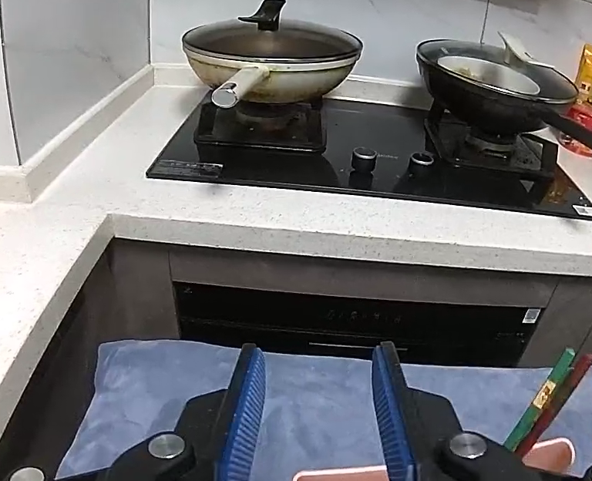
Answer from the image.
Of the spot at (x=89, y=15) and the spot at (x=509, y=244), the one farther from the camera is the spot at (x=89, y=15).
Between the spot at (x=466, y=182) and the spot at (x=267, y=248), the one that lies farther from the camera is the spot at (x=466, y=182).
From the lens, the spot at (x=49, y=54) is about 620 millimeters away.
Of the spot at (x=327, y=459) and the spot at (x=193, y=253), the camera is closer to the spot at (x=327, y=459).
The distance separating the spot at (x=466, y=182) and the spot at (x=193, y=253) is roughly 454 millimeters.
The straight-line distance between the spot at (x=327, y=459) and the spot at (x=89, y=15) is 782 millimeters.
